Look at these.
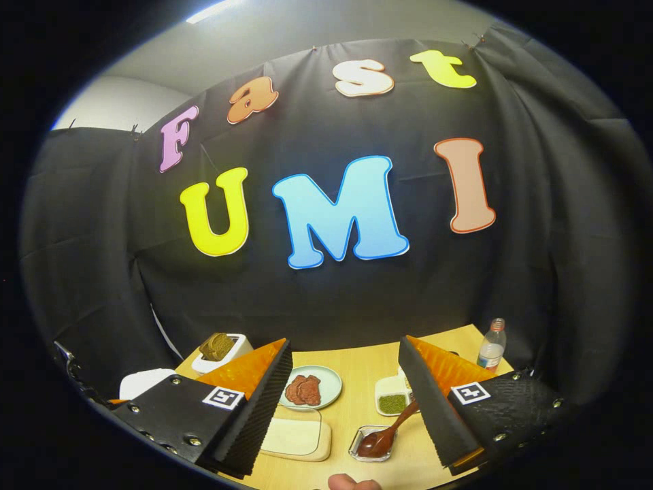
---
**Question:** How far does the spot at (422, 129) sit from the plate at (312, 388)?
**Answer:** 84.5 cm.

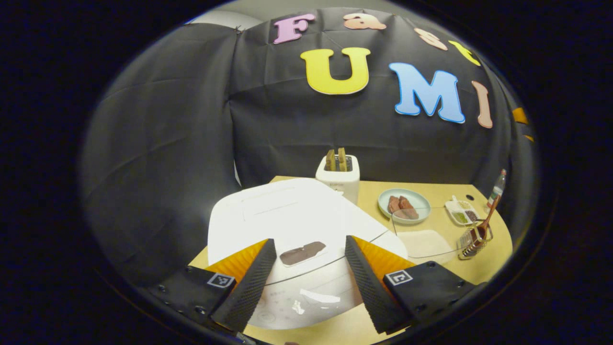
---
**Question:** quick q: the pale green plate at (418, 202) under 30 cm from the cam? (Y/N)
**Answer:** N.

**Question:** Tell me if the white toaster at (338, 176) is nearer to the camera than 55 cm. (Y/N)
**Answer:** Y.

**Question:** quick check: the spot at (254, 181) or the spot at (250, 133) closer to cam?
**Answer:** The spot at (250, 133).

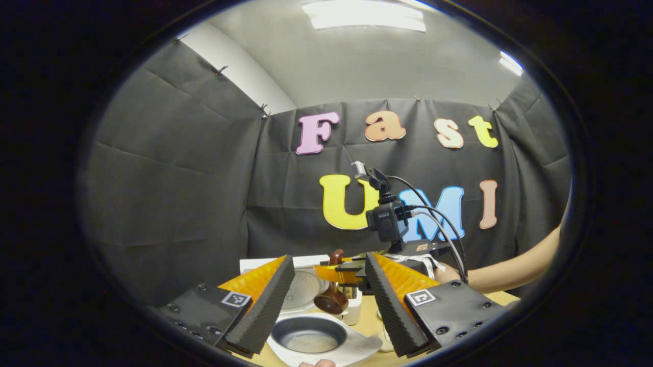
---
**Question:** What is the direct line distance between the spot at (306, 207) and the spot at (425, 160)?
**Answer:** 51.3 cm.

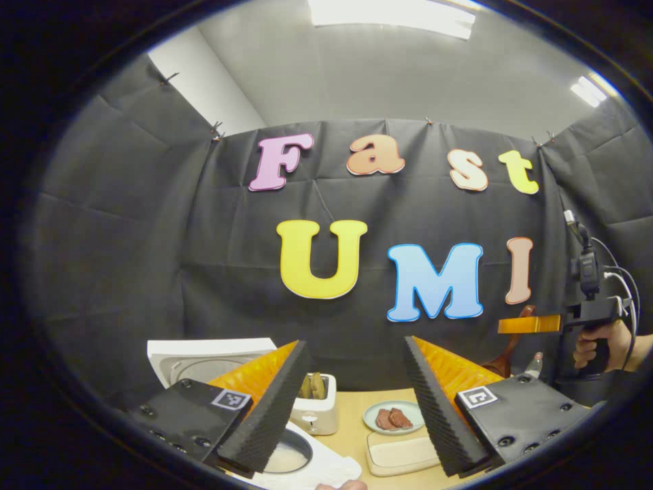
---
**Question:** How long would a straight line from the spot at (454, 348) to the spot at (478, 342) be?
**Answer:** 8.9 cm.

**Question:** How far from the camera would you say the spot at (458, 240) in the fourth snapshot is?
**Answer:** 54.2 cm.

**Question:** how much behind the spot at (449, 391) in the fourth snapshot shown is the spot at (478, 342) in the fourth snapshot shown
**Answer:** 42.8 cm.

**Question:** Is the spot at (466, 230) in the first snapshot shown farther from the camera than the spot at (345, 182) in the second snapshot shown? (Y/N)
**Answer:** Y.

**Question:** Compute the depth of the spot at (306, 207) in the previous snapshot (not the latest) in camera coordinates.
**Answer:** 62.5 cm.

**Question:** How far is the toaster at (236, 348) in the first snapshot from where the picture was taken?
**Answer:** 49.3 cm.

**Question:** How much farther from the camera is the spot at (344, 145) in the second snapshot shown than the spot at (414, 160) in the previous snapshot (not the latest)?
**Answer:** 14.2 cm.

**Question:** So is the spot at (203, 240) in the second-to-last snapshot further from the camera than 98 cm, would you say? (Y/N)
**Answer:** N.

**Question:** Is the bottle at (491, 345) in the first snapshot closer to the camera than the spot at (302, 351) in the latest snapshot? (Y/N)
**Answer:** N.

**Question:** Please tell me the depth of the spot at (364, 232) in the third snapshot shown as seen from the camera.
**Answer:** 55.2 cm.

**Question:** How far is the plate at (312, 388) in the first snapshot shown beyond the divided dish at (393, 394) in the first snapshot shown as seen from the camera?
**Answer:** 7.9 cm.

